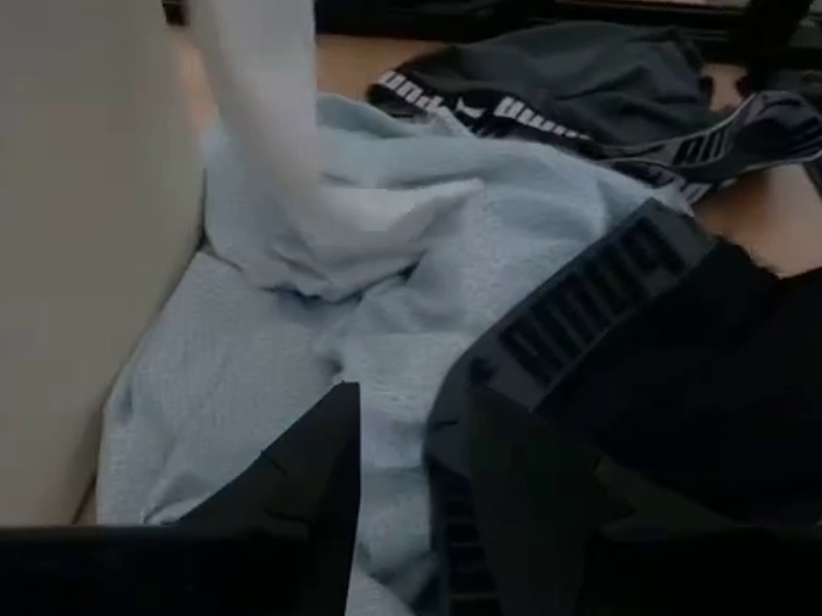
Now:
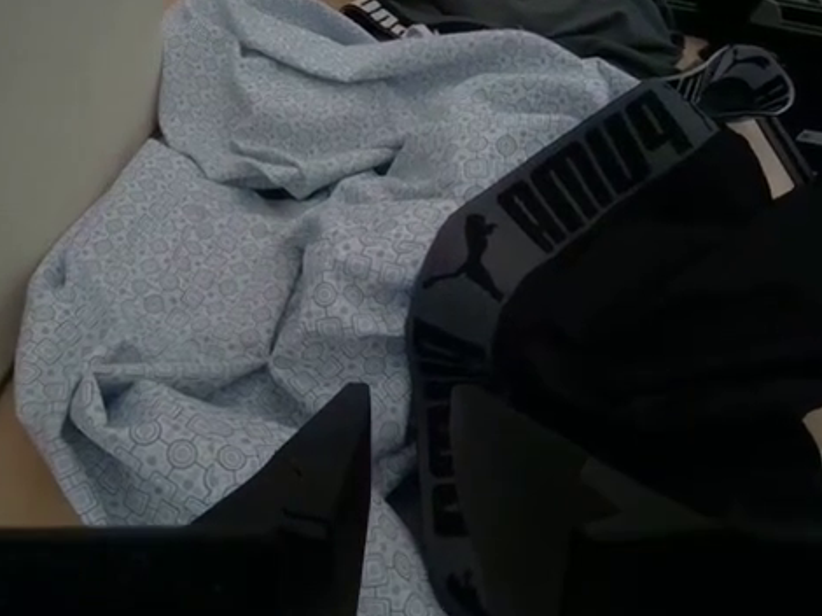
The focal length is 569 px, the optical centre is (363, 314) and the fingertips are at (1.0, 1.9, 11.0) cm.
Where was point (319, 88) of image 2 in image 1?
[346, 197]
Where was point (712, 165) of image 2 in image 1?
[706, 286]
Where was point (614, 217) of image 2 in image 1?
[612, 340]
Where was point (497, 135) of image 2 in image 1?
[502, 264]
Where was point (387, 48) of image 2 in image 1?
[408, 154]
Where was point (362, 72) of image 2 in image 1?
[385, 179]
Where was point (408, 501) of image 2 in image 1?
[428, 605]
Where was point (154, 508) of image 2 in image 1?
out of view
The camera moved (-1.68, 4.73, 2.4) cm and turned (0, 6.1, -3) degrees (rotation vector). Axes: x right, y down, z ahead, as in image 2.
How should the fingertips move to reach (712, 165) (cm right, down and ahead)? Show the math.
Match in image 1: (706, 286)
Lens distortion: small
With the camera's turn undone = (706, 286) rotated by (0, -6.1, 3) degrees = (629, 303)
Shift in y = 303 - 165 = 138 px
Pixels from centre = 303 - 314 = -11 px
Depth = (focal length * move down - pixels from centre * move ahead) / shift = (569 * 4.73 - (-11) * 2.4) / 138 = (2691.37 - (-26.4)) / 138 = 2717.77 / 138 = 19.7 cm
Right of the camera ≈ 12.3 cm
Down from the camera ≈ -5.2 cm
From the fingertips = (right, down, depth) - fingertips = (12.3, -5.2, 19.7) - (1.0, 1.9, 11.0) = (11.3, -7.1, 8.7) cm
Between the fingers? no
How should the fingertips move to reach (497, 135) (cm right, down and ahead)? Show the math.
Match in image 1: (502, 264)
Lens distortion: small
With the camera's turn undone = (502, 264) rotated by (0, -6.1, 3) degrees = (442, 271)
Shift in y = 271 - 135 = 136 px
Pixels from centre = 271 - 314 = -43 px
Depth = (focal length * move down - pixels from centre * move ahead) / shift = (569 * 4.73 - (-43) * 2.4) / 136 = (2691.37 - (-103.2)) / 136 = 2794.57 / 136 = 20.5 cm
Right of the camera = (x - centre x) * depth / focal length = (497 - 363) * 20.5 / 569 = 4.8 cm
Down from the camera = (y - centre y) * depth / focal length = (135 - 314) * 20.5 / 569 = -6.4 cm
From the fingertips = (right, down, depth) - fingertips = (4.8, -6.4, 20.5) - (1.0, 1.9, 11.0) = (3.8, -8.3, 9.5) cm
Between the fingers? no
